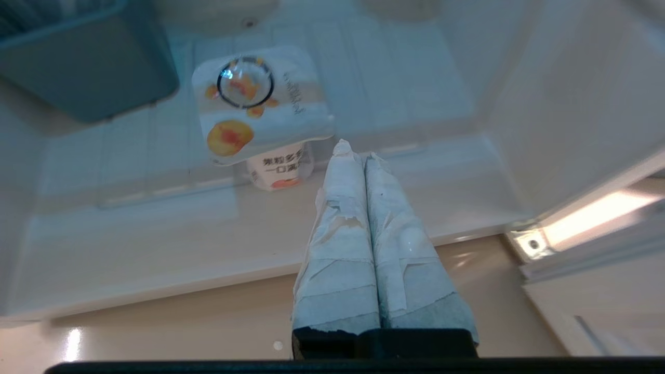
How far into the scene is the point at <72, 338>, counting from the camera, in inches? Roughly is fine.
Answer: 9 inches from the camera.
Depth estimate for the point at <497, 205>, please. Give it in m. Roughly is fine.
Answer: About 0.20 meters from the camera.
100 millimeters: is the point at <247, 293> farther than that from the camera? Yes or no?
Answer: Yes.
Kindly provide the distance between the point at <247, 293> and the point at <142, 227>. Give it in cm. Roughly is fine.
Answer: Looks like 8 centimeters.
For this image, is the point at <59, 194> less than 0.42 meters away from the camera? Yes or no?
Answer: Yes.
